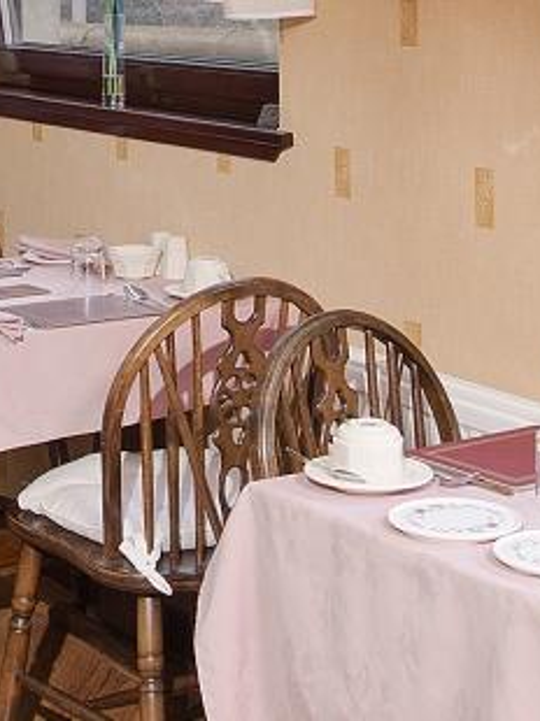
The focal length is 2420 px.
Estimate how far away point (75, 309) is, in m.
3.816
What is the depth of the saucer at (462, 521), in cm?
237.3
